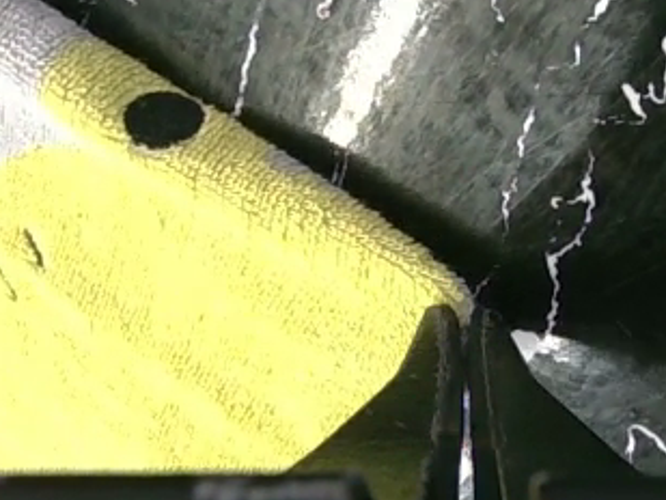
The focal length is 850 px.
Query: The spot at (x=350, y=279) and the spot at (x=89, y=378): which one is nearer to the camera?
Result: The spot at (x=350, y=279).
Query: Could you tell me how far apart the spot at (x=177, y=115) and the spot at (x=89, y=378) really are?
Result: Around 81 millimeters.
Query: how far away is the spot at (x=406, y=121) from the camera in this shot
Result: Around 149 millimeters.
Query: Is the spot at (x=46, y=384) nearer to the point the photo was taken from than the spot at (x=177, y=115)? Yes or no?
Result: No.
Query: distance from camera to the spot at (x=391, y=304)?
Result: Around 153 millimeters.
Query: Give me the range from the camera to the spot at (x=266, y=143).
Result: Around 164 millimeters.
